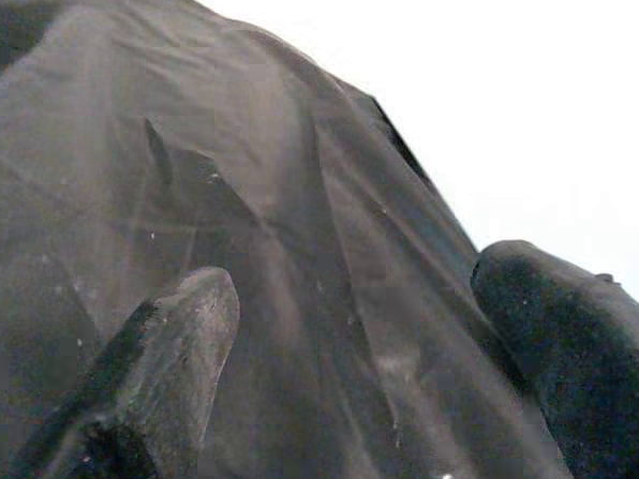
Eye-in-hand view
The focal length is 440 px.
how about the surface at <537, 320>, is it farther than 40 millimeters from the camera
yes
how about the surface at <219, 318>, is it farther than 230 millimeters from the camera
no
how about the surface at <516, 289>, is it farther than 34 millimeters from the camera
yes
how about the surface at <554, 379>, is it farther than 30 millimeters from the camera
yes
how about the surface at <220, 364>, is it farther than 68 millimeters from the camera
yes
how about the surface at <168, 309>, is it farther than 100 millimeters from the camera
no
